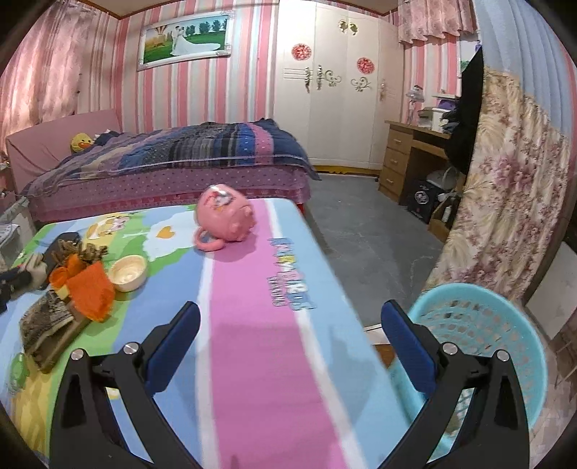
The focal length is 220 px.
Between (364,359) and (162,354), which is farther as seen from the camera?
(364,359)

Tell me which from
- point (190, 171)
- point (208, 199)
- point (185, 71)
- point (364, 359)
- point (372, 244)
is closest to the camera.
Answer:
point (364, 359)

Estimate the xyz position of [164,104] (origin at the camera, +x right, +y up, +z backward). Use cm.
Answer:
(-166.1, 175.4, -222.4)

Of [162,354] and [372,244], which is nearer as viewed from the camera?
[162,354]

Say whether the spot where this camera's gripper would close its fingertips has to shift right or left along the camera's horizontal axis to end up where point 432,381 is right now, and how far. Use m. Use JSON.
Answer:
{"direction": "right", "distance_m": 0.049}

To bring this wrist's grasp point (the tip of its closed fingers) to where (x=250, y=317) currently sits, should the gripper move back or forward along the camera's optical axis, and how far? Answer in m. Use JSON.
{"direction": "forward", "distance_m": 0.088}

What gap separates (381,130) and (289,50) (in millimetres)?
1427

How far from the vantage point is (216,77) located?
2.191m

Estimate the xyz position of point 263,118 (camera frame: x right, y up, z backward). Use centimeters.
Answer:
(-34.3, 155.0, -261.0)

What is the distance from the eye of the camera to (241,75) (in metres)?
2.244

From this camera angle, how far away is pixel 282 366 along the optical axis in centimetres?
17.3

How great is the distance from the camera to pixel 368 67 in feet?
6.181

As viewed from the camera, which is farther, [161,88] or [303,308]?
[161,88]

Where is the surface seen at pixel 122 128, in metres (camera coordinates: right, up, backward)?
(-2.363, 1.535, -2.210)

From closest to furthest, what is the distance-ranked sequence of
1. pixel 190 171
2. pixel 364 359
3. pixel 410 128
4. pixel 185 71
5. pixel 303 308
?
pixel 364 359 < pixel 303 308 < pixel 190 171 < pixel 410 128 < pixel 185 71

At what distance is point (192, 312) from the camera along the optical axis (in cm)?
9.9

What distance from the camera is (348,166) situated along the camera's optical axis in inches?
98.46

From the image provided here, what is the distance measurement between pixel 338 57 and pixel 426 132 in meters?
1.358

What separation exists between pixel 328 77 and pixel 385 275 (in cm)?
211.3

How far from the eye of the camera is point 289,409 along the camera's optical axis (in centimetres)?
13.8

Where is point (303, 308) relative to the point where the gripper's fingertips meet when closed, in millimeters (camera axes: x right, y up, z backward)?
(14, -41, -103)

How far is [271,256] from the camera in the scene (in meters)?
0.305

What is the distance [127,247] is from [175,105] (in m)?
2.915

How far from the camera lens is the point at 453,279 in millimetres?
597

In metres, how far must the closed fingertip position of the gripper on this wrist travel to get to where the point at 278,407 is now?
0.102

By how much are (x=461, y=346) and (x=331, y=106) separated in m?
2.464

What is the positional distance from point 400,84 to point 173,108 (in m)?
2.935
